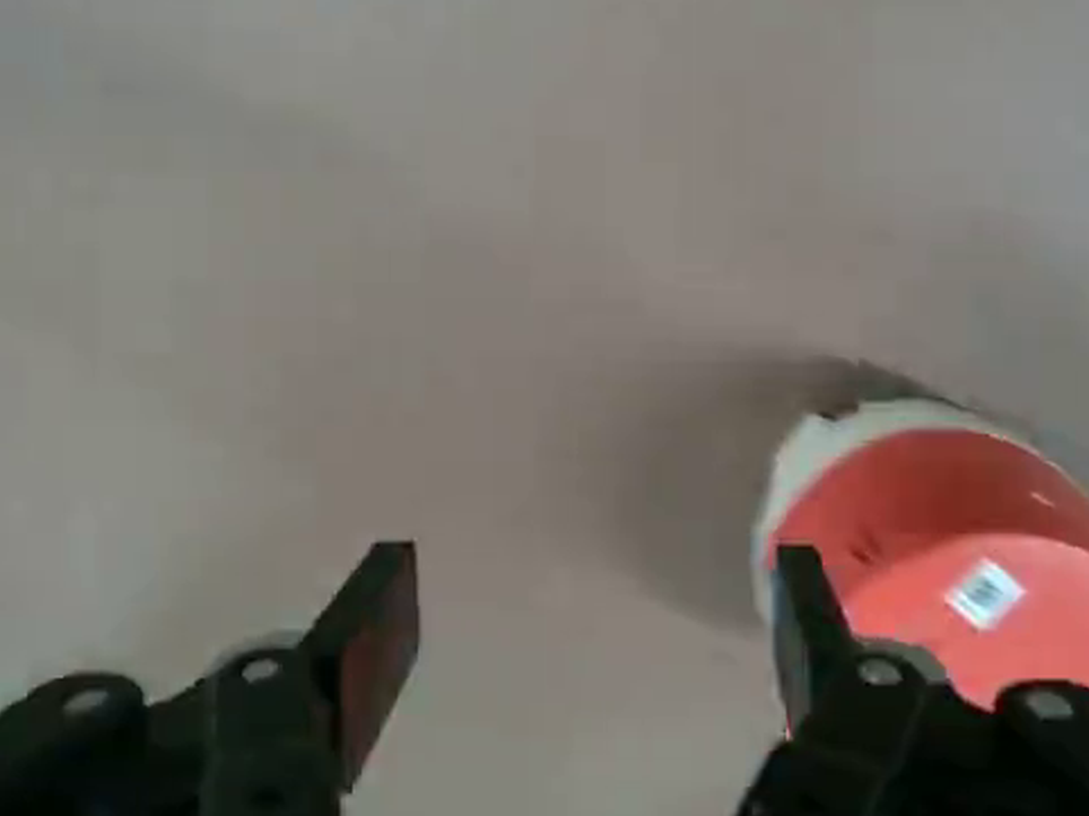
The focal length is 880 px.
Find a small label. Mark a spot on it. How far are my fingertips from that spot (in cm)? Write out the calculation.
Where the fingertips would meet: pixel (599, 577), depth ~ 15.6 cm
Small label: pixel (990, 591), depth ~ 36.7 cm
Forward = object depth - fingertip depth = 36.7 - 15.6 = 21.1 cm
Right of the fingertips ~ 15.4 cm
Down from the fingertips ~ 7.5 cm
Total distance = sqrt(forward**2 + right**2 + down**2) = sqrt(21.1**2 + 15.4**2 + 7.5**2) = 27.2 cm
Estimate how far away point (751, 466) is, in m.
0.56
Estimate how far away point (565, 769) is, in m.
0.62
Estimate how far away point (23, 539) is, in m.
0.59
